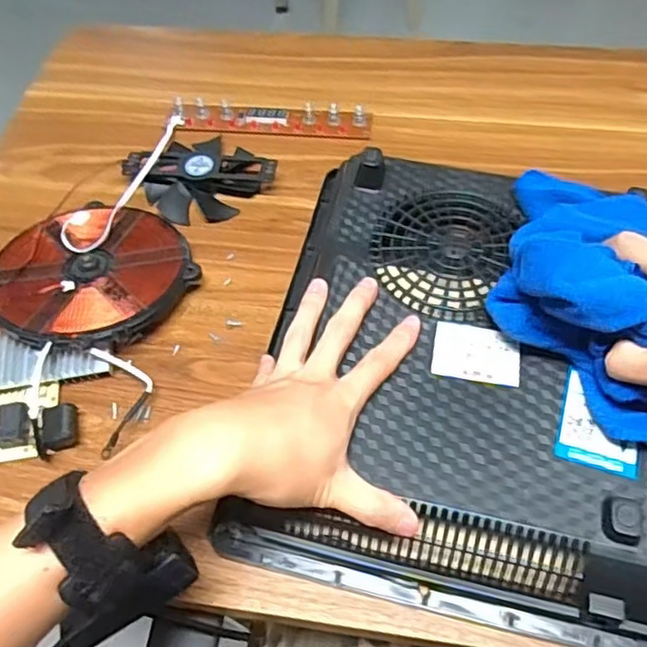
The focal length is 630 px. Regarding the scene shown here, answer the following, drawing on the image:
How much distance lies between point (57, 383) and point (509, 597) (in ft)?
1.143

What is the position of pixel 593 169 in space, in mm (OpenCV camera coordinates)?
(253, -144, 591)

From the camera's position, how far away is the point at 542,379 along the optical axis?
407 mm

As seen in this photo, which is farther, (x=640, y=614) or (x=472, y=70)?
(x=472, y=70)

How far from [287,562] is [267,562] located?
0.042 feet

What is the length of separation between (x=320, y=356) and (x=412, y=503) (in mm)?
104

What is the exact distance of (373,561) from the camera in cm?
39.0

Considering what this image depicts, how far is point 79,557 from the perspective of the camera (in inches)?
10.82

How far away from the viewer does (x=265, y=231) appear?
1.850 ft

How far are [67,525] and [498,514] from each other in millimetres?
229

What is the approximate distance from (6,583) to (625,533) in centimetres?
30.5

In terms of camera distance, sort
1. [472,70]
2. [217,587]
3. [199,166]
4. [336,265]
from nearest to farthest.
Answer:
[217,587] < [336,265] < [199,166] < [472,70]

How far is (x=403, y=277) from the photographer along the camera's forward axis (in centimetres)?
45.6

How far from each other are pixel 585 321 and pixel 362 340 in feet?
0.462

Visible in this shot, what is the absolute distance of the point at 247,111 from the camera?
2.077 feet

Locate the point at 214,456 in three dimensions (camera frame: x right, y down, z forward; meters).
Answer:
(-0.052, 0.064, 0.303)

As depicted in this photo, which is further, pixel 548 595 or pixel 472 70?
pixel 472 70

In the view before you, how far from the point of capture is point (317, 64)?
0.684 m

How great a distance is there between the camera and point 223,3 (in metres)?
2.165

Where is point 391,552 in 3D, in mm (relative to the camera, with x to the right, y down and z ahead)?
(41, 139, 382)

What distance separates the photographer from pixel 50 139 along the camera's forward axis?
0.615 metres

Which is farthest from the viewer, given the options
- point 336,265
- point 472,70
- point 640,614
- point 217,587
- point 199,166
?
point 472,70

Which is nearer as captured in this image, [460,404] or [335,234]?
[460,404]
